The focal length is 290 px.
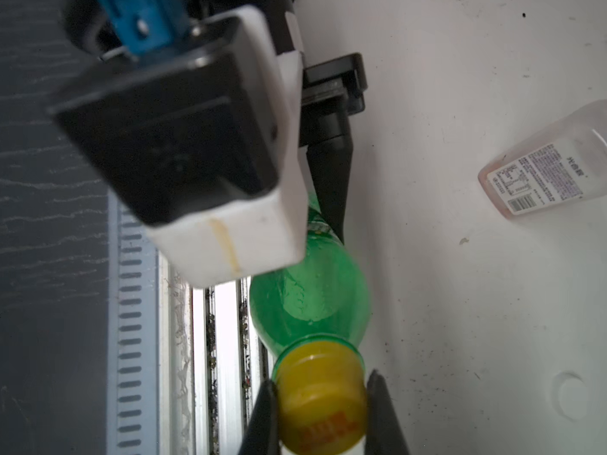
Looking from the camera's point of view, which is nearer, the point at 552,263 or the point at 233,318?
the point at 233,318

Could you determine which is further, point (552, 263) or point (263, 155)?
point (552, 263)

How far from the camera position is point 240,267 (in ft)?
0.220

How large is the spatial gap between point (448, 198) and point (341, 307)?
0.255 metres

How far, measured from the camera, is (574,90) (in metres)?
0.353

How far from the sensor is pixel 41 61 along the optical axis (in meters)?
0.296

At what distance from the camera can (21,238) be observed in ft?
0.888

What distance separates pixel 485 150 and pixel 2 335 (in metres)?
0.500

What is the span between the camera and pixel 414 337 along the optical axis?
0.943ft

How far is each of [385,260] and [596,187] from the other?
0.181 metres

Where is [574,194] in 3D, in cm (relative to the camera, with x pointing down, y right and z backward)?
(-2.6, 23.4, -23.3)

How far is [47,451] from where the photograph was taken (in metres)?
0.248

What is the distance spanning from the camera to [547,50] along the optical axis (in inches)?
14.14

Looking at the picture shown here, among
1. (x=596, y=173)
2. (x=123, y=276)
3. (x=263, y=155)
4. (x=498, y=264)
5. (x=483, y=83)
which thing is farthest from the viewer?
(x=483, y=83)

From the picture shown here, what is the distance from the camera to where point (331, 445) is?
0.077m

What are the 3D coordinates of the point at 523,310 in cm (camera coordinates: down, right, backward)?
(8.6, 24.3, -30.1)

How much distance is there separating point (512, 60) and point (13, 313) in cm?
58.4

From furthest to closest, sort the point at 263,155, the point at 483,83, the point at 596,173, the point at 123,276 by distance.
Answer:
1. the point at 483,83
2. the point at 123,276
3. the point at 596,173
4. the point at 263,155

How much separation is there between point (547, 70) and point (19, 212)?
0.600 meters

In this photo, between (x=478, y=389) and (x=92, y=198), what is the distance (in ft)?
1.364

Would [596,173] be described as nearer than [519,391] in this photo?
Yes

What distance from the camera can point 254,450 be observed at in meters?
0.063

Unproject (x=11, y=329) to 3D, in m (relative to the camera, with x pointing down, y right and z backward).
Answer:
(0.081, -0.243, -0.260)
